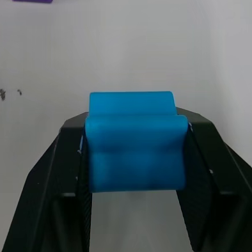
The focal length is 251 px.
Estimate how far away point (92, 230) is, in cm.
8.1
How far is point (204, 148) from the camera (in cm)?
6.3
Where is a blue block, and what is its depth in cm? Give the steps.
Position in the image: (134, 141)
Opposite edges: (136, 92), (137, 190)
Apparent span = √((137 - 136)² + (190 - 92)²) = 98 px
Real span ≈ 2.9 cm
Depth = focal length · real span / apparent span = 251 · 2.9 / 98 = 7.4 cm
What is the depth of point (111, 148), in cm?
7.2
